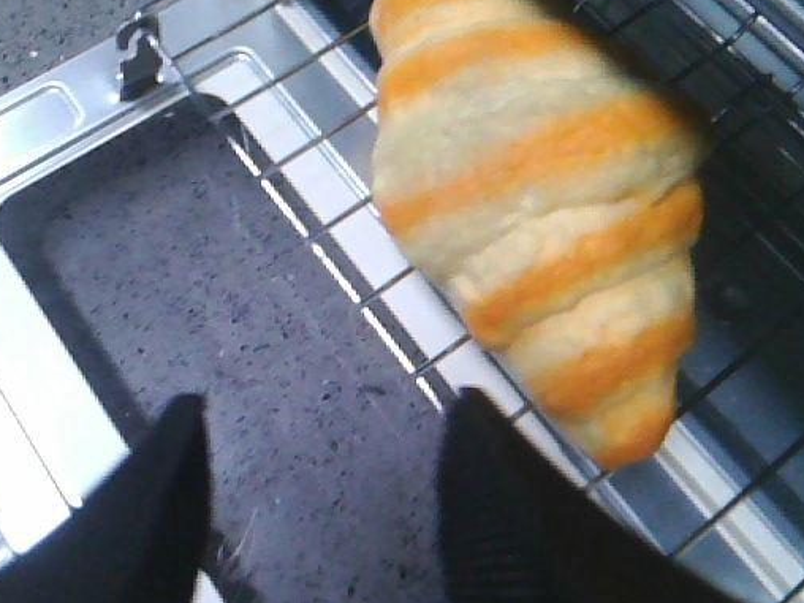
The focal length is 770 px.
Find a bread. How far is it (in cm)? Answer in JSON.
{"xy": [537, 190], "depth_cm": 16.7}
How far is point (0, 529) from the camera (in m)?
0.206
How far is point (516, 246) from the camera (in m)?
0.169
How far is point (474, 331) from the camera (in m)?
0.184
